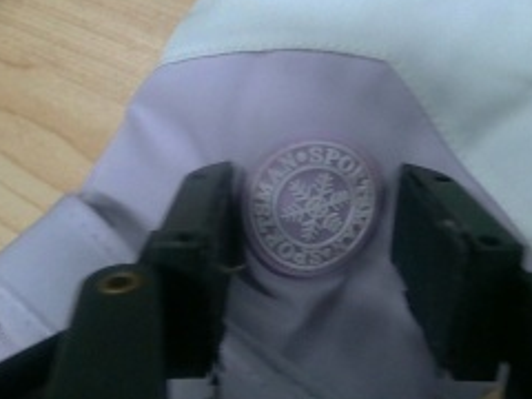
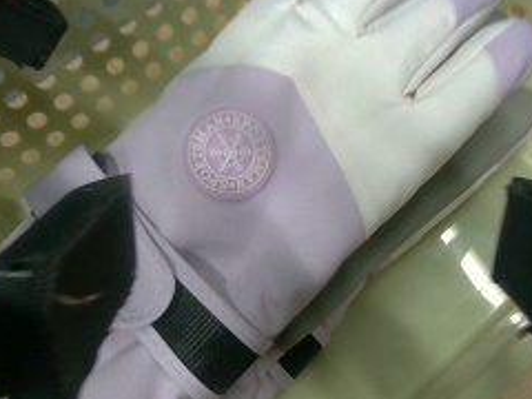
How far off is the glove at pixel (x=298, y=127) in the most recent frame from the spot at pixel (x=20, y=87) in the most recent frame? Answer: 133 mm.
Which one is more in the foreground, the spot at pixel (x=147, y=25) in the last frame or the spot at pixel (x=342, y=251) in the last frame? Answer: The spot at pixel (x=342, y=251) in the last frame.
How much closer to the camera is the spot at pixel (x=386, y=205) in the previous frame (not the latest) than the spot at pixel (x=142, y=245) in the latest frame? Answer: 50 mm.
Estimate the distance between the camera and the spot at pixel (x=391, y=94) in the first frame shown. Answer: 97 mm.
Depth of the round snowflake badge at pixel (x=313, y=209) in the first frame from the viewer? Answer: 95 mm.
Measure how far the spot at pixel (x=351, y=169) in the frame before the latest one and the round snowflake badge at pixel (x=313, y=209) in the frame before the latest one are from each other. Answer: 11 mm.
